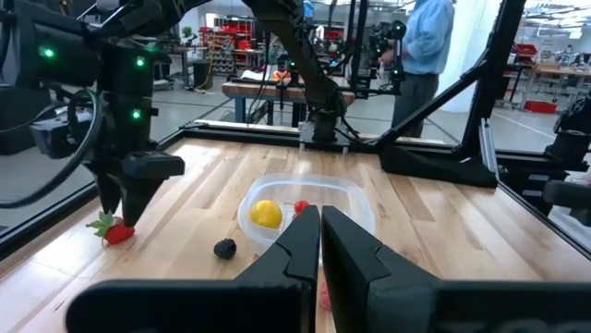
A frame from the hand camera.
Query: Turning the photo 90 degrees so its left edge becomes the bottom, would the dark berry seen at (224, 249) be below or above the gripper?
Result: Below
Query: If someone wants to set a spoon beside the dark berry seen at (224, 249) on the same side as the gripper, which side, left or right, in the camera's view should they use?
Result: Right
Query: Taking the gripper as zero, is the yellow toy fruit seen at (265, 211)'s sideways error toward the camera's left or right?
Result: Left
